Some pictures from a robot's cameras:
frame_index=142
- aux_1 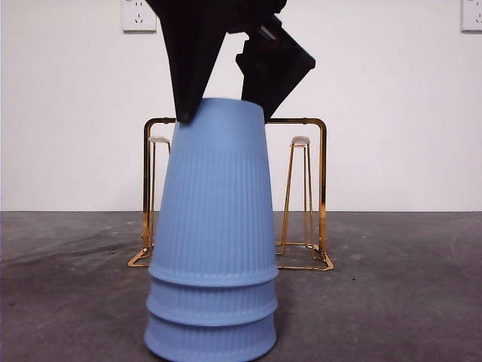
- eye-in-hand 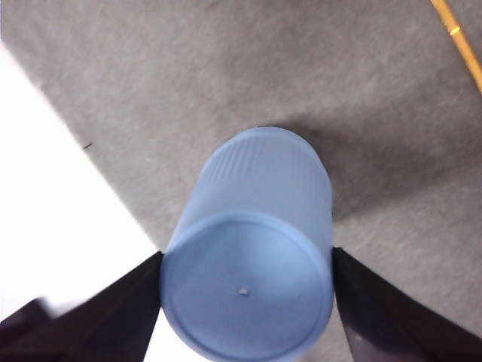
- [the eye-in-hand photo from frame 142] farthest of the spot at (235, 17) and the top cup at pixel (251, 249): The spot at (235, 17).
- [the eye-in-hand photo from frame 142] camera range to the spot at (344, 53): 0.222 meters.
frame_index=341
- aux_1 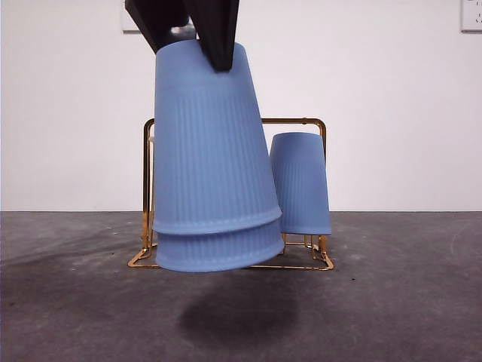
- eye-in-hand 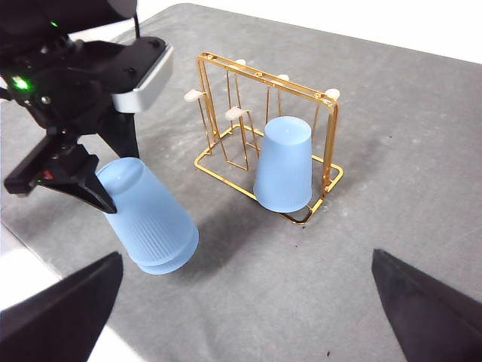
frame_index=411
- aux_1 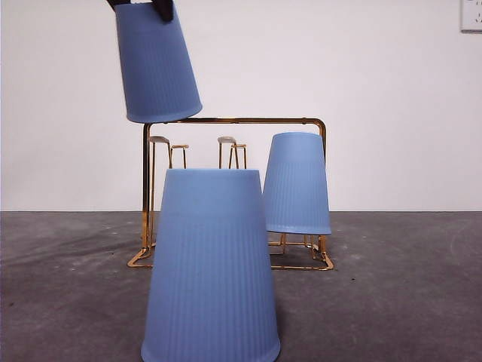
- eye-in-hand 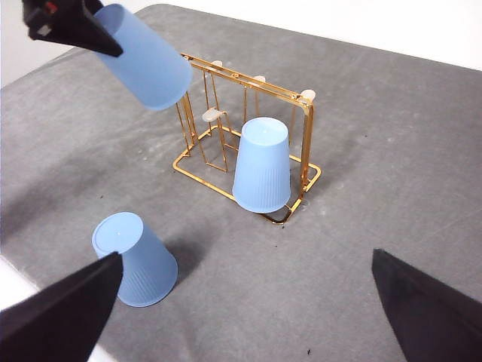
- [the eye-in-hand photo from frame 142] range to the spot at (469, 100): 0.216 meters.
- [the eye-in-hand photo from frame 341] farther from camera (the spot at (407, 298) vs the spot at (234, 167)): The spot at (234, 167).
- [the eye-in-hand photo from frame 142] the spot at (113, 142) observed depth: 0.263 meters.
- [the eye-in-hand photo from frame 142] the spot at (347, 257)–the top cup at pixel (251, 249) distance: 0.033 meters.
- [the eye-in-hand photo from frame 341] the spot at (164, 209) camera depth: 0.358 meters.
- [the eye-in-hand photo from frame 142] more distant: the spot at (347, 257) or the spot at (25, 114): The spot at (25, 114).
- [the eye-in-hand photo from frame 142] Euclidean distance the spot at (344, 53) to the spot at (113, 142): 0.180 meters.
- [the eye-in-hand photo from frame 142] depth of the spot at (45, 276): 0.302 meters.
